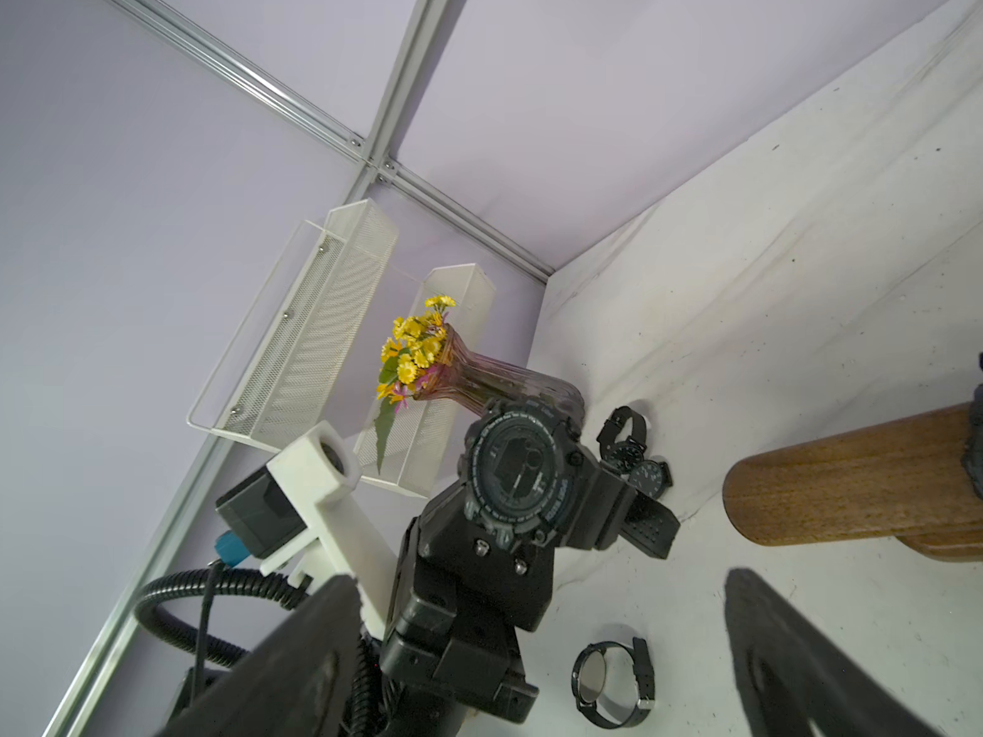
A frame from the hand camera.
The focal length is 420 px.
What forward advance puts the fingertips level with the wooden stand near 881,479?
[A] 2.3 cm [B] 4.7 cm [C] 9.8 cm
Answer:
C
What forward advance puts the fingertips level with the black watch near 589,670?
[A] 9.3 cm [B] 16.6 cm [C] 5.2 cm
Answer:
B
Left of the end effector or right of it, where's the black watch near 589,670?
[A] right [B] left
Answer:
A
The wooden stand near 881,479: left or right of the hand?
[A] left [B] right
Answer:
B
From the gripper's perspective, how far above or below its aim is the black watch near 589,670?
[A] down 33.5 cm [B] up 33.5 cm
Answer:
A
